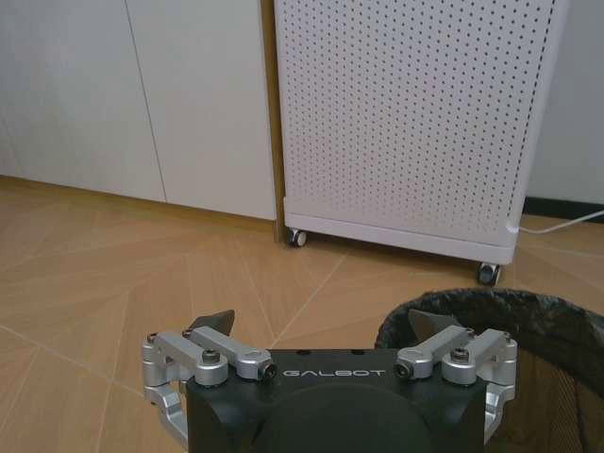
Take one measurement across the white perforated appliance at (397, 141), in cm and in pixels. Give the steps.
Physical size: about 53.9 cm
Endpoints: (283, 141), (535, 141)
Apparent size = 535 - 283 = 252 px
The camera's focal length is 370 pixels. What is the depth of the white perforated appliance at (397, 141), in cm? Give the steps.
Distance = focal length * physical size / apparent size = 370 * 53.9 / 252 = 79.1 cm
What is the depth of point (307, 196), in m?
0.959
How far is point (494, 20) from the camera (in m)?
0.639
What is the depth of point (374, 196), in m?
0.874
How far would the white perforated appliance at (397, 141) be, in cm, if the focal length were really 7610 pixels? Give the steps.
Distance = focal length * physical size / apparent size = 7610 * 53.9 / 252 = 1627.7 cm
